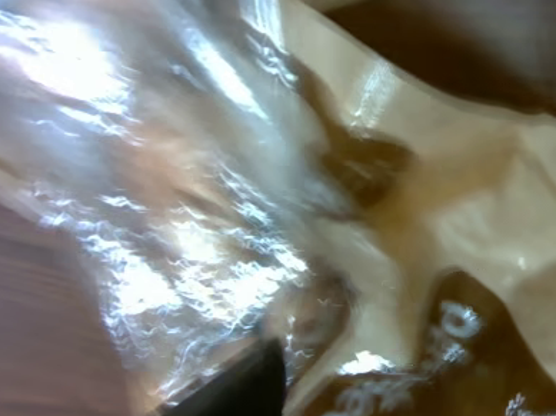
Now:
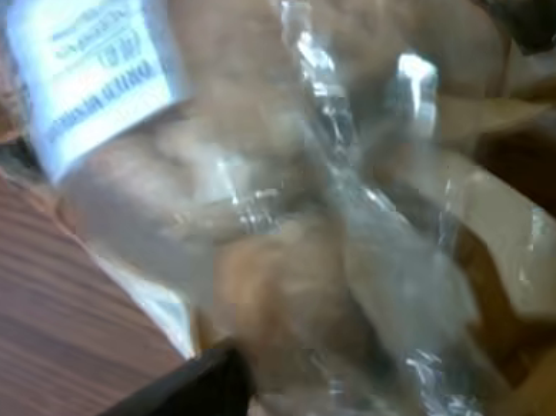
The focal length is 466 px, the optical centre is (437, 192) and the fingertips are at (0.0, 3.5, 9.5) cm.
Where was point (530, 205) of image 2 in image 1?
[374, 55]
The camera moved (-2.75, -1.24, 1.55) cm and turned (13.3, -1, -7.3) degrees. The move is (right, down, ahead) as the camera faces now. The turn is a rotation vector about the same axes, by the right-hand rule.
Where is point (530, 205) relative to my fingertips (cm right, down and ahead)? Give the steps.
Match in image 1: (374, 55)
Lens distortion: small
Corrected for the turn = (374, 55) rotated by (-13.3, 1, 7.3) degrees = (395, 161)
Disparity in x = 395 - 530 = -135 px
Pixels from centre = 395 - 437 = -42 px
Depth = (focal length * move right - pixels from centre * move ahead) / disparity = (466 * (-2.75) - (-42) * 1.55) / (-135) = (-1281.5 - (-65.1)) / (-135) = -1216.4 / (-135) = 9.0 cm
Right of the camera = (x - centre x) * depth / focal length = (530 - 437) * 9.0 / 466 = 1.8 cm
Down from the camera = (y - centre y) * depth / focal length = (205 - 192) * 9.0 / 466 = 0.3 cm
From the fingertips = (right, down, depth) - fingertips = (1.8, 0.3, 9.0) - (0.0, 3.5, 9.5) = (1.8, -3.2, -0.5) cm
If I closed now, would that point be between the fingertips? no
